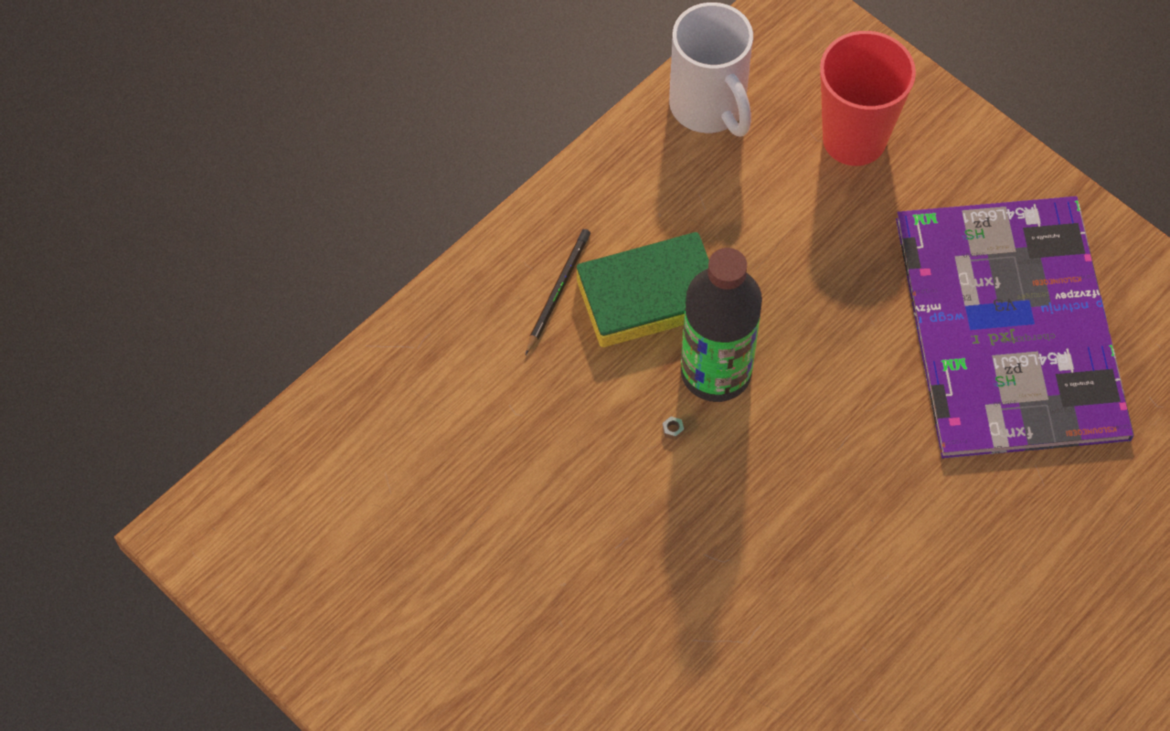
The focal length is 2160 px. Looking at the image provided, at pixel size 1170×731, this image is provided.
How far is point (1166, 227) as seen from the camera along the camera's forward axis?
8.641 feet

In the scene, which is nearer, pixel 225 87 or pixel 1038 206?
pixel 1038 206

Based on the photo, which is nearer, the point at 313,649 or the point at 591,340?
the point at 313,649

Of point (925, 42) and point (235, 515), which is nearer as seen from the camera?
point (235, 515)

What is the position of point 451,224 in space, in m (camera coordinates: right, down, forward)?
(-0.163, -0.172, 2.640)

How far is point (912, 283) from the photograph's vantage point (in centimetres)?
186.0

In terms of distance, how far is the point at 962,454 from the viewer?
5.899 ft

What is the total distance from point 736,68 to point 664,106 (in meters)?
0.110

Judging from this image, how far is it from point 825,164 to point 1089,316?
0.884 feet

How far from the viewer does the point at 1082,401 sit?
180.8 cm

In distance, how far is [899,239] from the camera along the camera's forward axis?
6.213 ft

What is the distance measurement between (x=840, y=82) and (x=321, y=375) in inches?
20.60

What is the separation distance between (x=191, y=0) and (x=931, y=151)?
1220 mm

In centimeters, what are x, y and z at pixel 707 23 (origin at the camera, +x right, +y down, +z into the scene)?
(10.9, -30.2, 191.0)

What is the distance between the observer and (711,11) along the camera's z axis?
74.61 inches

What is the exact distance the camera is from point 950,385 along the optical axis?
1815mm

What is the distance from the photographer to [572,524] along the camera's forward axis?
1.772 metres

